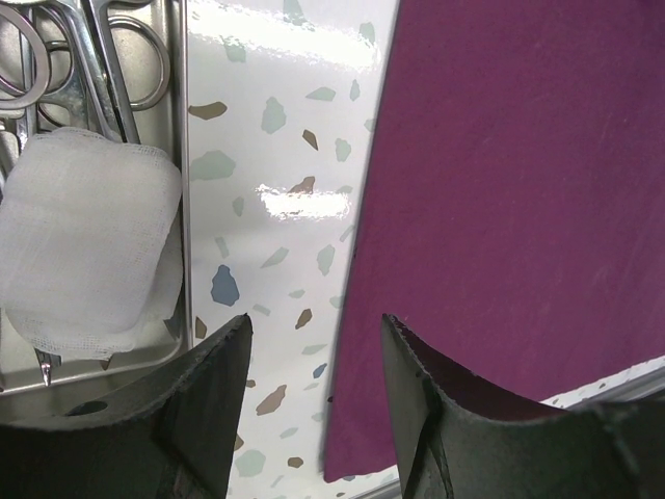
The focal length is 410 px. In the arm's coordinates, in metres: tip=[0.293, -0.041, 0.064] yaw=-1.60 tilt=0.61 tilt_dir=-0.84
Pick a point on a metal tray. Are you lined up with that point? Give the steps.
Metal tray: at (79, 379)
Where the gripper would land, going straight down: (268, 260)
Gap right in the image: about -0.086 m
Gap up in the image: about -0.036 m
Image right, in the arm's axes = (cos(yaw), sin(yaw)) = (cos(-1.60), sin(-1.60)) = (-0.029, -1.000)
Image up, in the arm's axes = (-sin(yaw), cos(yaw)) = (1.000, -0.029)
Move = gap right * image right + gap up * image up = -0.086 * (-0.029, -1.000) + (-0.036) * (1.000, -0.029) = (-0.034, 0.087) m
New position = tip + move = (0.293, -0.041) + (-0.034, 0.087) = (0.259, 0.046) m
Distance to move = sqrt((-0.034)^2 + 0.087^2) = 0.093 m
Lined up (within 0.02 m)? 0.093 >= 0.02, so no
